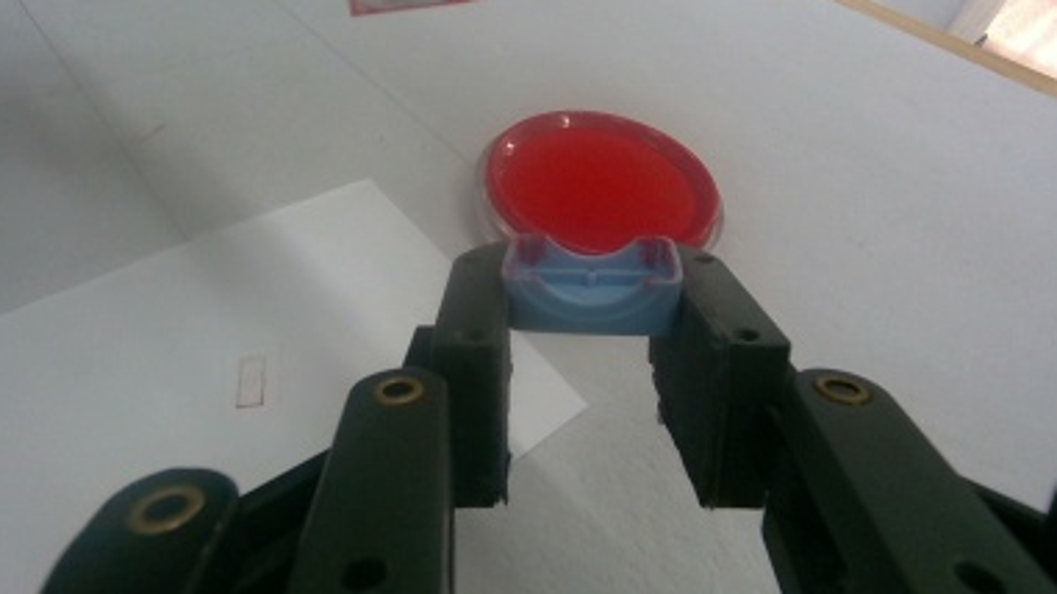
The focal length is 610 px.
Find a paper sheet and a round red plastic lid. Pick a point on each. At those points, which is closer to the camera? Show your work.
Paper sheet: at (95, 395), depth ≈ 13.6 cm
Round red plastic lid: at (597, 184), depth ≈ 19.3 cm
Depths: 13.6 < 19.3
Answer: paper sheet
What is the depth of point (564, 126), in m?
0.21
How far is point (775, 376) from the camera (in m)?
0.07
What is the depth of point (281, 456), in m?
0.13
